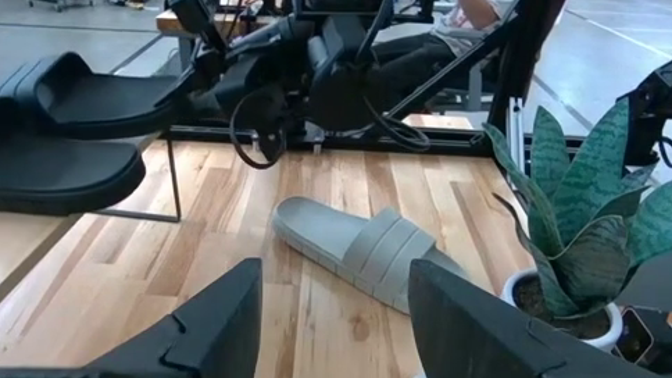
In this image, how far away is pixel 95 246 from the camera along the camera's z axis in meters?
0.54

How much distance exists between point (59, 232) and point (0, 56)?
4.21 meters

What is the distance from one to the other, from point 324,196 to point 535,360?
619 millimetres

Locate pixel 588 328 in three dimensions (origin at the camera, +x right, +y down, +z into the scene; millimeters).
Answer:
(211, 118, 388)

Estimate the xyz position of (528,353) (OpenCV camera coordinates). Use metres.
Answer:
(0.027, 0.023, 0.063)

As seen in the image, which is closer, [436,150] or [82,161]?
[82,161]

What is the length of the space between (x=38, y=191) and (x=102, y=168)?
0.05 m

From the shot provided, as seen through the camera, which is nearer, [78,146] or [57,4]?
[78,146]

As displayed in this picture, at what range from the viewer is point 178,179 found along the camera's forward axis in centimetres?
68.9

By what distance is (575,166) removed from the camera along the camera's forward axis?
0.37 m

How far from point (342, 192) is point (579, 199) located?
1.203 feet

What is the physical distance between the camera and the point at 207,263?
531 millimetres

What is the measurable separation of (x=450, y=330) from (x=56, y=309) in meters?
0.50

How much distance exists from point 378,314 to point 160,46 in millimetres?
4071

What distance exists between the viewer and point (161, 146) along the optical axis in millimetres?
779

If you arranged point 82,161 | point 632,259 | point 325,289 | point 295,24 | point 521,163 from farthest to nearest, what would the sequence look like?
point 521,163, point 325,289, point 295,24, point 82,161, point 632,259

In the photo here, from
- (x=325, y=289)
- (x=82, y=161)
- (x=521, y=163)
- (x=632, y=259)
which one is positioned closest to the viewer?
(x=632, y=259)

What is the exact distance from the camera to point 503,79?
75.5 cm

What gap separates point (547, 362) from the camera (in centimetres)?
6.1

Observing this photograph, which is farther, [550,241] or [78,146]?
[78,146]

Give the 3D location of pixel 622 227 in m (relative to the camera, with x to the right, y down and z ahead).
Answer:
(0.172, 0.023, 0.282)

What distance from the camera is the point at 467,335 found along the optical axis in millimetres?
76

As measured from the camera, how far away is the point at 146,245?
550 millimetres
